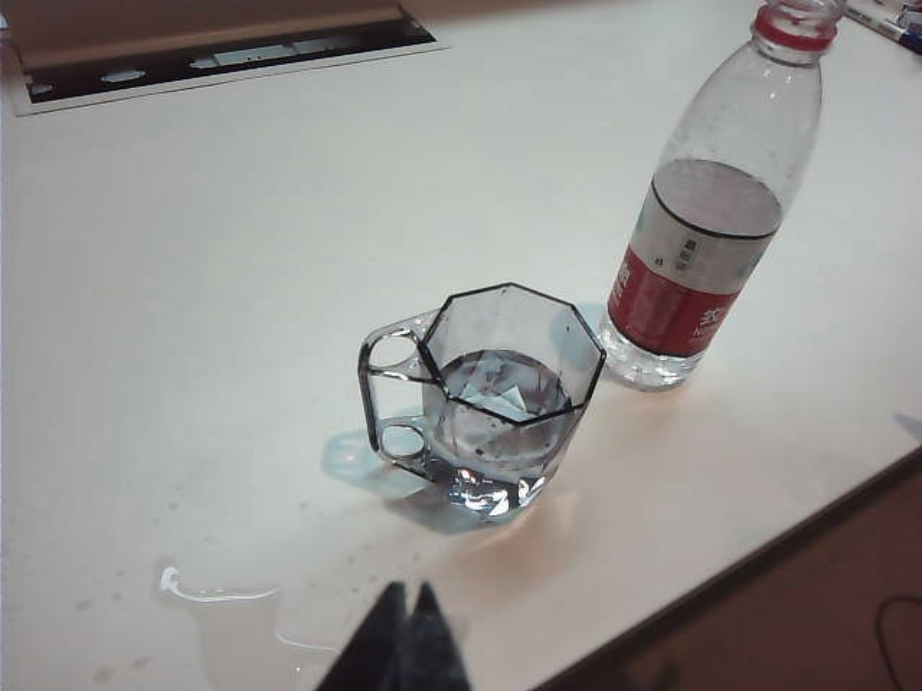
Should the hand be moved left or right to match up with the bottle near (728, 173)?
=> Right
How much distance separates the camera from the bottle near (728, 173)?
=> Around 12.2 inches
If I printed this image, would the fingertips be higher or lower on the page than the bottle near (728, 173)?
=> Lower
